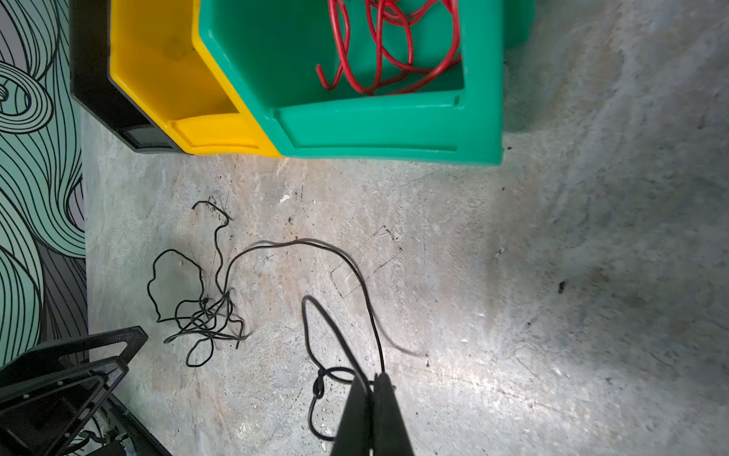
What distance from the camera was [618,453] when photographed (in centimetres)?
10.8

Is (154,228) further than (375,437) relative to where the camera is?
Yes

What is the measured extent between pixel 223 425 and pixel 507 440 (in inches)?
10.50

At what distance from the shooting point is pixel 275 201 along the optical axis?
0.222m

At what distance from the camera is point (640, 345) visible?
0.103 m

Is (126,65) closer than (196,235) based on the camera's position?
Yes

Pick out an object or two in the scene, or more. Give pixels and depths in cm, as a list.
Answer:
- small knot (318, 388): 20.2 cm

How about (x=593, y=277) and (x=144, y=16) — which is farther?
(x=144, y=16)

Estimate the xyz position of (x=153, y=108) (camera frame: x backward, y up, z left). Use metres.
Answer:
(-0.205, 0.080, 0.152)

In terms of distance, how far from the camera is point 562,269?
0.382 feet

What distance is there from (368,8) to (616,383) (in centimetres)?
20.2

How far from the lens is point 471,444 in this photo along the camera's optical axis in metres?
0.141

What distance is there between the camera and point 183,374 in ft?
1.071

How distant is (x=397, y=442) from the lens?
0.066 metres

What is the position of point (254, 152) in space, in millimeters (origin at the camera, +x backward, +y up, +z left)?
(-181, 45, 70)

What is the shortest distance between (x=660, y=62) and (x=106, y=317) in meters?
0.699

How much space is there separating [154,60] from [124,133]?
12.5 cm

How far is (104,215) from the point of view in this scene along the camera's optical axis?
476 millimetres
